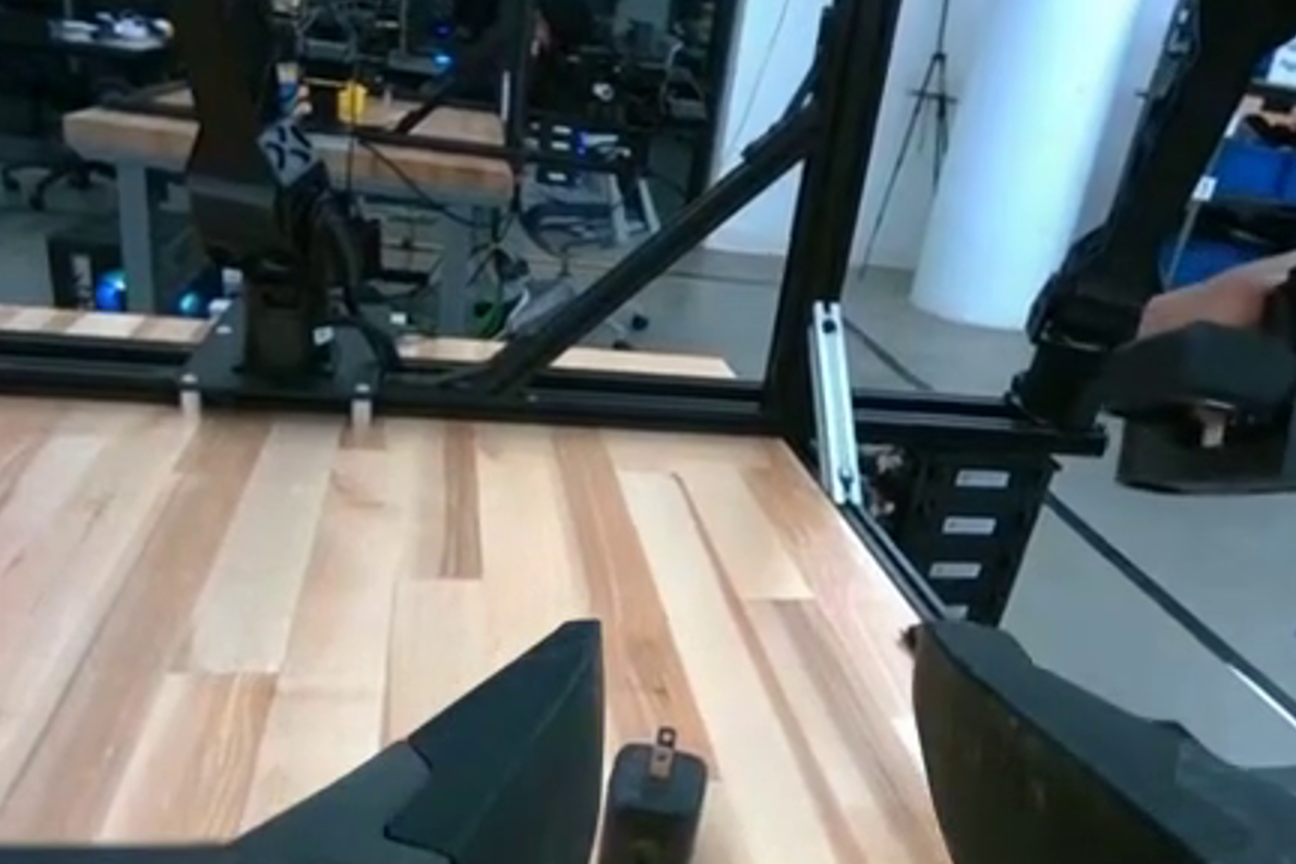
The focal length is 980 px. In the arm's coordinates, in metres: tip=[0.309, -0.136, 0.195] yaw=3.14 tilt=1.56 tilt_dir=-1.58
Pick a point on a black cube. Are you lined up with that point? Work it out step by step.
Black cube: at (655, 820)
Spot straight below the gripper: below the picture
Gap right in the picture ≈ 0.007 m
Gap up in the picture ≈ 0.165 m
Picture right, in the arm's axes = (cos(yaw), sin(yaw)) = (cos(3.14), sin(3.14)) = (-1.000, 0.002)
Picture up, in the arm's axes = (-sin(yaw), cos(yaw)) = (-0.002, -1.000)
Move = gap right × picture right + gap up × picture up = 0.007 × (-1.000, 0.002) + 0.165 × (-0.002, -1.000) = (-0.007, -0.165) m
Target = tip + move = (0.309, -0.136) + (-0.007, -0.165) = (0.302, -0.301) m
Distance to move = √((-0.007)² + (-0.165)²) = 0.165 m
Lined up (within 0.02 m)? 0.165 ≥ 0.02, so no
